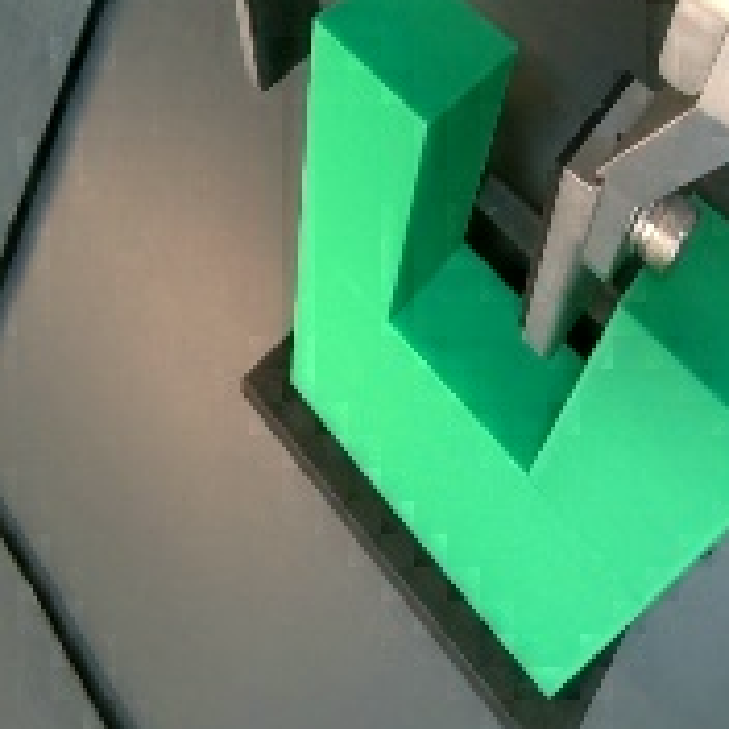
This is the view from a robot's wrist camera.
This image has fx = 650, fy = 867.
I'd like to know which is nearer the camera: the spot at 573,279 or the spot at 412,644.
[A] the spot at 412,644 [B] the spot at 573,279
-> [B] the spot at 573,279
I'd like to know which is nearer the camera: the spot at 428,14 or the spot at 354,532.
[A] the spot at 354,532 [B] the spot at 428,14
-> [B] the spot at 428,14
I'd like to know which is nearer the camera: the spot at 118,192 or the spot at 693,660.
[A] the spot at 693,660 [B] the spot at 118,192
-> [A] the spot at 693,660
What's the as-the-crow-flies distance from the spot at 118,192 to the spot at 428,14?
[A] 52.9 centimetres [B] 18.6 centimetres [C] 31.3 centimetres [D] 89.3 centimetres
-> [B] 18.6 centimetres
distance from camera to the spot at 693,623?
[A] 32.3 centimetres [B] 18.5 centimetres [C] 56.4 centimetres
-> [B] 18.5 centimetres
